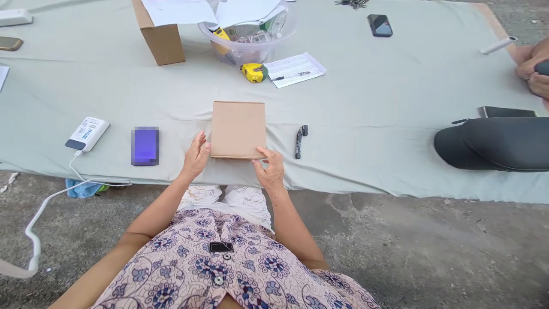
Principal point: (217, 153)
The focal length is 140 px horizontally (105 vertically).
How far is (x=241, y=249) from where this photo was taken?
8.74 inches

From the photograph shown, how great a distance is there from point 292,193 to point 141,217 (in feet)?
2.845

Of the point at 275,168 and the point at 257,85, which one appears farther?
the point at 257,85

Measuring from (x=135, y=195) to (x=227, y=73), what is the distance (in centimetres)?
103.9

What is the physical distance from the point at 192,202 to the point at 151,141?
28.8 centimetres

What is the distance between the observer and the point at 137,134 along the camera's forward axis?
1.517ft

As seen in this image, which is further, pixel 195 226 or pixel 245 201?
pixel 245 201

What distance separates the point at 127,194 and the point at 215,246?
0.929 metres

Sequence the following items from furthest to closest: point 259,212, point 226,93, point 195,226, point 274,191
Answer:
point 226,93 → point 259,212 → point 274,191 → point 195,226

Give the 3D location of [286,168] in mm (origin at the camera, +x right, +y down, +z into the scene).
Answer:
(225, 65, 452)

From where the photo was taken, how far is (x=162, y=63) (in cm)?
51.4

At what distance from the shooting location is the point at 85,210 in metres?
0.887

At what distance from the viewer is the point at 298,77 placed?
20.64 inches

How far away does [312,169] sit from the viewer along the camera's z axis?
454 mm

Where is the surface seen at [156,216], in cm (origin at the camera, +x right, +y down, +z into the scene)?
(-13.6, 18.3, 30.1)

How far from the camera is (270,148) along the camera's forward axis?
18.21 inches

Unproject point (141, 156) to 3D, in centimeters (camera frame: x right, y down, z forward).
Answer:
(-24.9, 1.4, 44.7)

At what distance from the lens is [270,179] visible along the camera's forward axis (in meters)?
0.327

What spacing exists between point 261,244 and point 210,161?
293 mm

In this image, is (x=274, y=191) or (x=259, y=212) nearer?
(x=274, y=191)

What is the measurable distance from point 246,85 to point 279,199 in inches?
20.41

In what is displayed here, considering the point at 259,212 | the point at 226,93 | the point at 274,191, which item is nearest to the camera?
the point at 274,191

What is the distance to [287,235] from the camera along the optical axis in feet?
1.005
